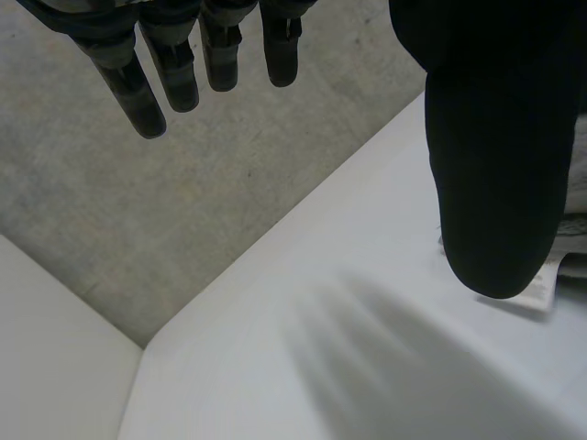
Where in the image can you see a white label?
(549,283)

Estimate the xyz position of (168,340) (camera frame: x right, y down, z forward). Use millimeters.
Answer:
(-205, 191, 584)

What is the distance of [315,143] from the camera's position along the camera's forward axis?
0.669 meters

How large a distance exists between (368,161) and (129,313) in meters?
0.498

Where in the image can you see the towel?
(577, 203)

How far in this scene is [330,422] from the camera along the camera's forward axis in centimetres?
23.3

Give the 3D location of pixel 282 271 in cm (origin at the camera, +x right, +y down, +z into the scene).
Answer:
(-1.5, 6.5, 48.0)

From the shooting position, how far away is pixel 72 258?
1.993ft

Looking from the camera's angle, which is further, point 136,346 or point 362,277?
point 136,346

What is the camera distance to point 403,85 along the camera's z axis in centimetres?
68.8

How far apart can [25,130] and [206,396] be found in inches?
19.64

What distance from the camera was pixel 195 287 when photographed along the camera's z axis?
666 mm

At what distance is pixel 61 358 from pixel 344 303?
391mm

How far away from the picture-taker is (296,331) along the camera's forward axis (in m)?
0.345

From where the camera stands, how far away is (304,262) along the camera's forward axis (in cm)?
45.5

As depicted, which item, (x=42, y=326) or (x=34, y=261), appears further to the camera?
(x=34, y=261)

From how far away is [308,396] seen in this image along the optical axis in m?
0.266

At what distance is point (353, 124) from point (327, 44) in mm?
148
